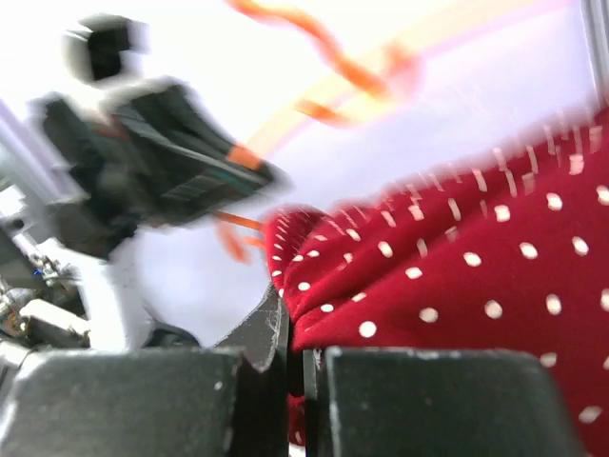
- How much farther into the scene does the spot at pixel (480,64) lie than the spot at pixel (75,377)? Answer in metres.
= 0.65
